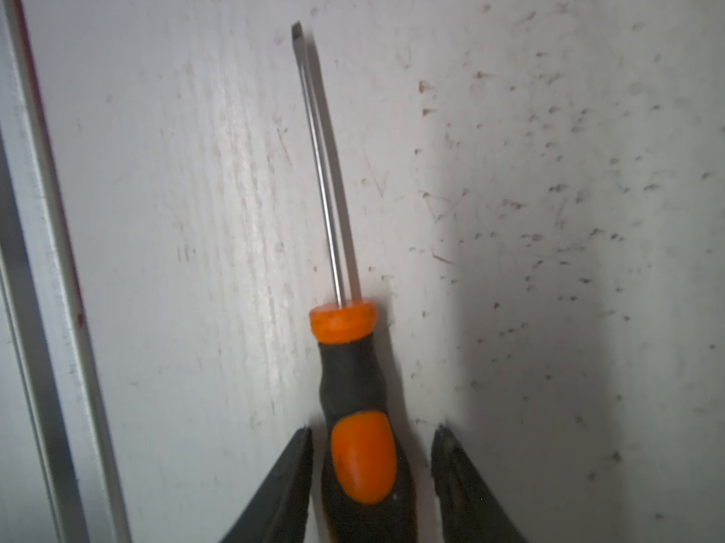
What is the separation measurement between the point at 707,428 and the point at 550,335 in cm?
6.1

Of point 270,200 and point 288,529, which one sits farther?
point 270,200

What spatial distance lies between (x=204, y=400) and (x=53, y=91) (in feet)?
0.316

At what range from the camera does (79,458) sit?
10.2 centimetres

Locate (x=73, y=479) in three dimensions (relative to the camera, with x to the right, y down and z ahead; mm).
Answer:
(-92, 62, 102)

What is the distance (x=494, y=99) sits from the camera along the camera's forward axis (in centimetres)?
9.0

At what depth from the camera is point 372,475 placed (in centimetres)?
7.7

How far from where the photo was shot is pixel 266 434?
0.100 meters

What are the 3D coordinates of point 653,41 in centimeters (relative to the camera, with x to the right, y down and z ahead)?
(8.7, -6.4, 8.7)

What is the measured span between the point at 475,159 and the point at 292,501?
0.098 m

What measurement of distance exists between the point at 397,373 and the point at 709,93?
0.124m

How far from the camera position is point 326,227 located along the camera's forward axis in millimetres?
93

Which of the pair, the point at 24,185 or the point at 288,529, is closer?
the point at 288,529

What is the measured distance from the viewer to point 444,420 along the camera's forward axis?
0.321 ft

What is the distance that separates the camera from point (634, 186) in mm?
91

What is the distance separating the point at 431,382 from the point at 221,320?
0.222 feet

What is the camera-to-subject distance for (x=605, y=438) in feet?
0.320

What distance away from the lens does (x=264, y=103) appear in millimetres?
91

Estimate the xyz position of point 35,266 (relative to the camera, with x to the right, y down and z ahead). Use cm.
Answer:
(-9.8, -0.1, 9.6)

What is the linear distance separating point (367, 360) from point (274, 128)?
69 mm
